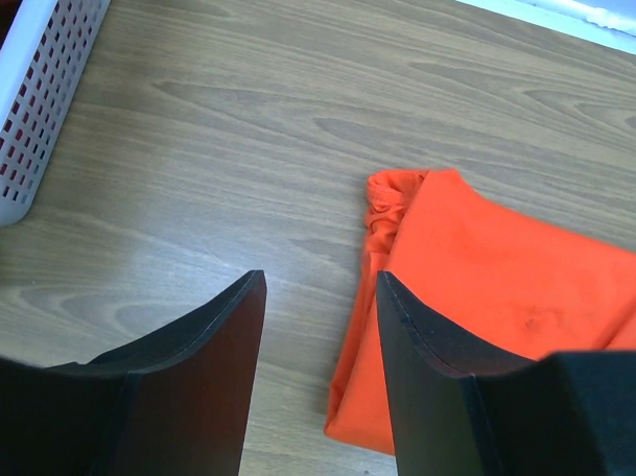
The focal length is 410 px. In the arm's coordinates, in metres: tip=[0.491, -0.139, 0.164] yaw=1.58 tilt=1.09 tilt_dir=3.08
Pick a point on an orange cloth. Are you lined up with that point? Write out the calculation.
Orange cloth: pixel (537, 288)
Where the gripper would land if lowered straight down: (301, 298)
Gap right in the picture ≈ 0.153 m
Gap up in the picture ≈ 0.006 m
Picture right, in the arm's axes = (cos(yaw), sin(yaw)) = (cos(1.58), sin(1.58)) = (-0.009, 1.000)
Picture up, in the arm's axes = (-sin(yaw), cos(yaw)) = (-1.000, -0.009)
Move = gap right × picture right + gap up × picture up = 0.153 × (-0.009, 1.000) + 0.006 × (-1.000, -0.009) = (-0.007, 0.153) m
Target = tip + move = (0.491, -0.139) + (-0.007, 0.153) = (0.484, 0.014) m
Distance to move = √((-0.007)² + 0.153²) = 0.153 m
Lined up (within 0.02 m)? 0.153 ≥ 0.02, so no
